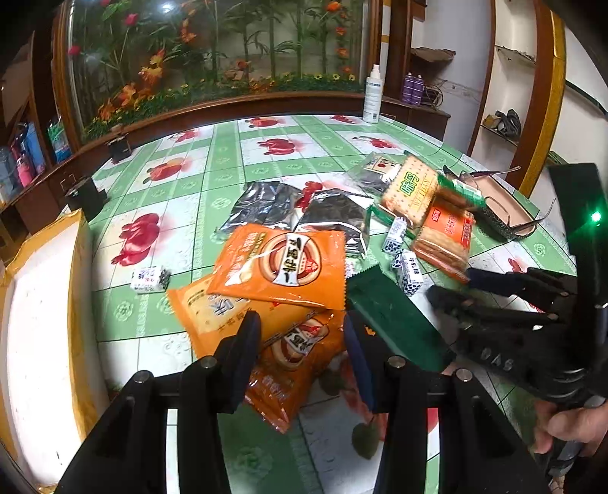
In terms of the image's left and right, which way does the orange cracker pack seen at (262, 263) go to reach the green pouch seen at (385, 307)? Format: JSON
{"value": "right"}
Considering only the image's vertical axis, to reach the white bottle seen at (374, 84), which way does the orange cracker pack seen at (262, 263) need to move? Format: JSON
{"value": "up"}
If the robot picked up the green pouch seen at (385, 307) and carried it to the white bottle seen at (374, 84), would that object end up farther from the camera or closer to it than where it started? Format: JSON
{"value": "farther"}
The green pouch seen at (385, 307) stays where it is. Does the white bottle seen at (374, 84) need to move up or down in the image to get there? Format: JSON
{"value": "down"}
